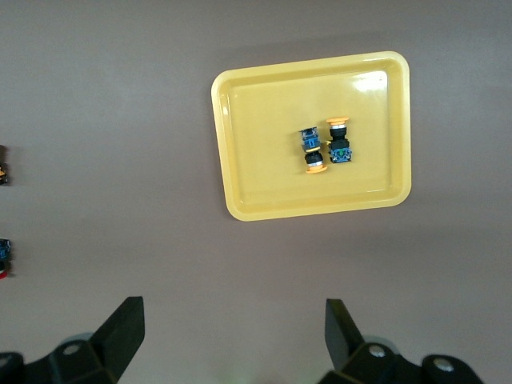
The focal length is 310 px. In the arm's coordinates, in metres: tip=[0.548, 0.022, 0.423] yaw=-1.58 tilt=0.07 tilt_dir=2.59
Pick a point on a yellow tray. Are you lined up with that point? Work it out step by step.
Yellow tray: at (264, 104)
Where the gripper would land: (258, 185)
Gap right in the image ≈ 0.014 m
Gap up in the image ≈ 0.147 m
Image right, in the arm's axes = (cos(yaw), sin(yaw)) = (cos(-1.58), sin(-1.58)) = (-0.009, -1.000)
Image up, in the arm's axes = (-sin(yaw), cos(yaw)) = (1.000, -0.009)
Move = gap right × image right + gap up × image up = 0.014 × (-0.009, -1.000) + 0.147 × (1.000, -0.009) = (0.147, -0.015) m
Target = tip + move = (0.548, 0.022) + (0.147, -0.015) = (0.695, 0.007) m
Length of the move = √(0.147² + (-0.015)²) = 0.148 m
Lined up (within 0.02 m)? 0.148 ≥ 0.02, so no
